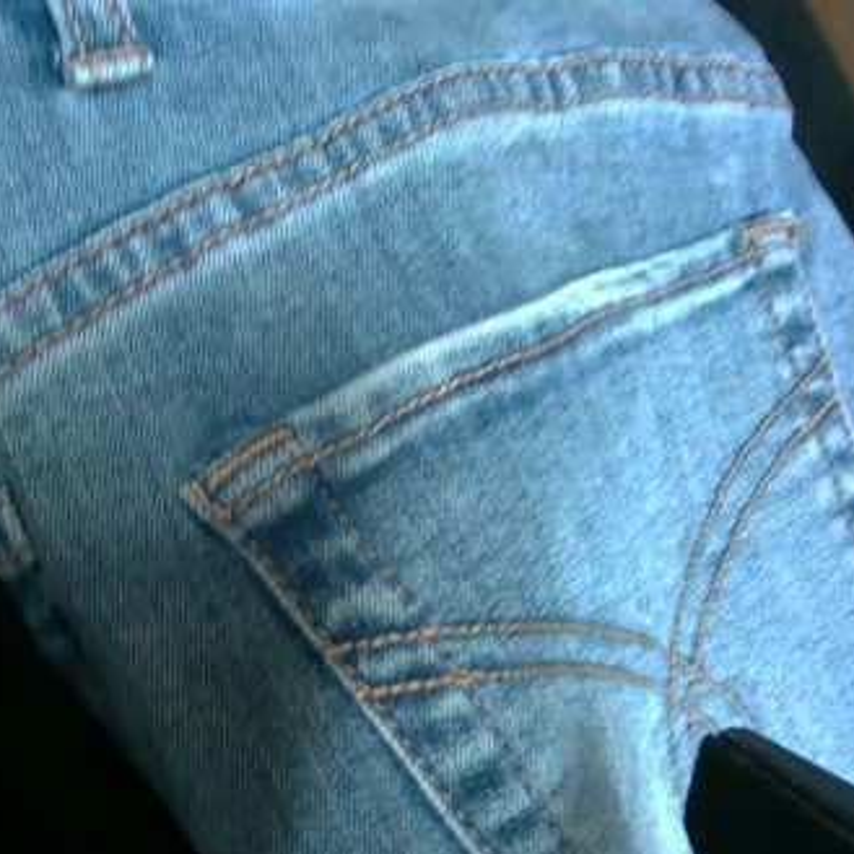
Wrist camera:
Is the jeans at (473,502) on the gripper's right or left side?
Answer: Right.
